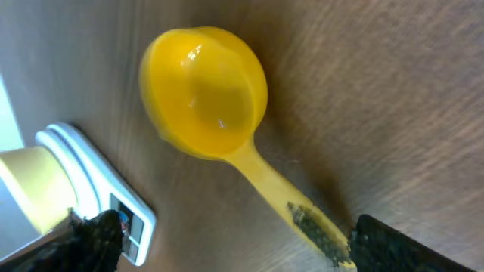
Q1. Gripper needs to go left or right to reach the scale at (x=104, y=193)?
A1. Left.

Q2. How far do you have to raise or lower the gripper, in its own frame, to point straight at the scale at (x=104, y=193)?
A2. Down by 4.6 in.

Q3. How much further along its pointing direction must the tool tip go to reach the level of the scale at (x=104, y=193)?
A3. 6.5 in.

